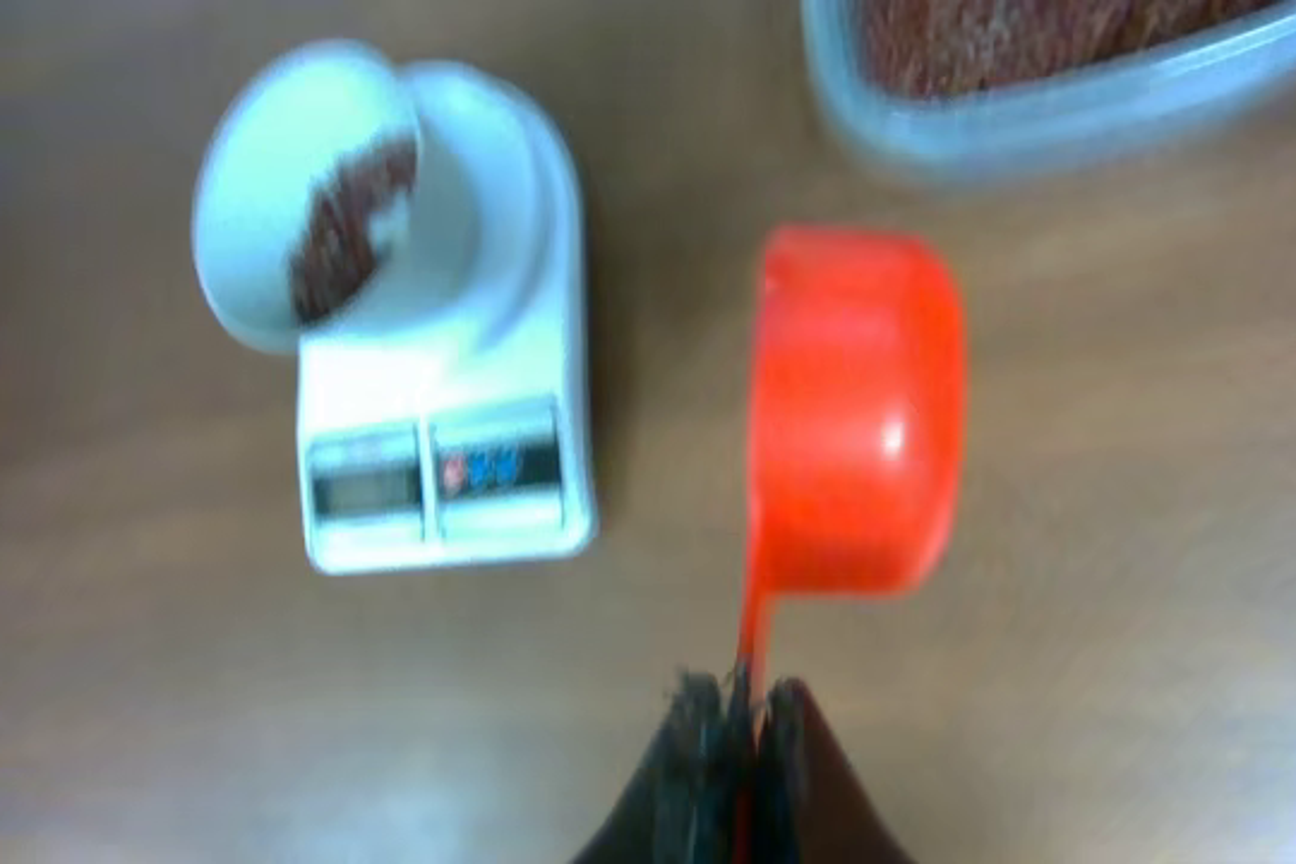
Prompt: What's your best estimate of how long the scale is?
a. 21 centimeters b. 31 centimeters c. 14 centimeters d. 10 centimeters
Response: a

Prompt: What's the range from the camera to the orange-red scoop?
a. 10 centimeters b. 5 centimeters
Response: a

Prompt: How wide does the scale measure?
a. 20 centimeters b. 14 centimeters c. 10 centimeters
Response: b

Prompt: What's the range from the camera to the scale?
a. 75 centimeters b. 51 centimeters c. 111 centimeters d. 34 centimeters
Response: d

